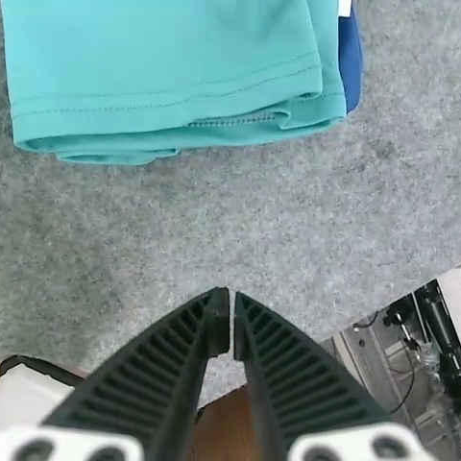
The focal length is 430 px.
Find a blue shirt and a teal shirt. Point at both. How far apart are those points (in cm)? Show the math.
Blue shirt: pixel (351, 59), depth ≈ 21.7 cm
Teal shirt: pixel (165, 68), depth ≈ 19.4 cm
Gap in the image plane ≈ 8.8 cm
Depth gap = 21.7 - 19.4 = 2.3 cm
Distance = sqrt(gap in the image plane^2 + depth gap^2) = sqrt(8.8^2 + 2.3^2) = 9.1 cm
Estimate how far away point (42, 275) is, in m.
0.25
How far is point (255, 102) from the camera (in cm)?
19.1
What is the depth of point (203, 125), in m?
0.20
